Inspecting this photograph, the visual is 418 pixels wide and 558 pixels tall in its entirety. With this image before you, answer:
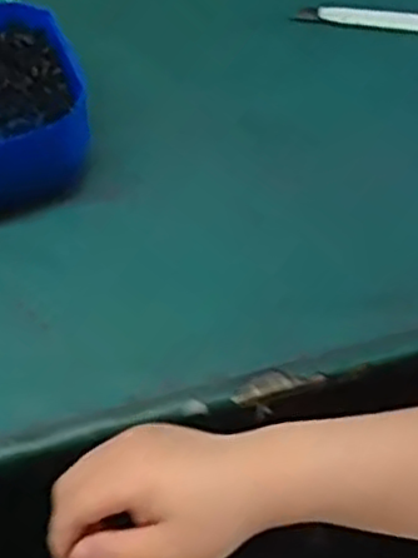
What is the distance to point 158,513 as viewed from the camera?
417mm

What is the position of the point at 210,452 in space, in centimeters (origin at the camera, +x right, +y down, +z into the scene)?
(0.0, 9.2, 45.0)

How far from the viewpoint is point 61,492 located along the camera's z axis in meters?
0.436

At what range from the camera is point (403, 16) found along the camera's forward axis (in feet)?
2.571

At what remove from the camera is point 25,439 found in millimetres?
506

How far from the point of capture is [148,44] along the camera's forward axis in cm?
73.2

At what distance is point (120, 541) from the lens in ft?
1.375

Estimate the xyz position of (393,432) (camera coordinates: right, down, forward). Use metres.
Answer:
(0.097, 0.081, 0.457)

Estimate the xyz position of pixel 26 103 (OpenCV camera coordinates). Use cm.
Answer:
(-13.6, -13.2, 61.3)

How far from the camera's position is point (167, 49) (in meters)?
0.725

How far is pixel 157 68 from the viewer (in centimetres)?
73.0

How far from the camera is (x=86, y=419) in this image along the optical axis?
51.7 centimetres
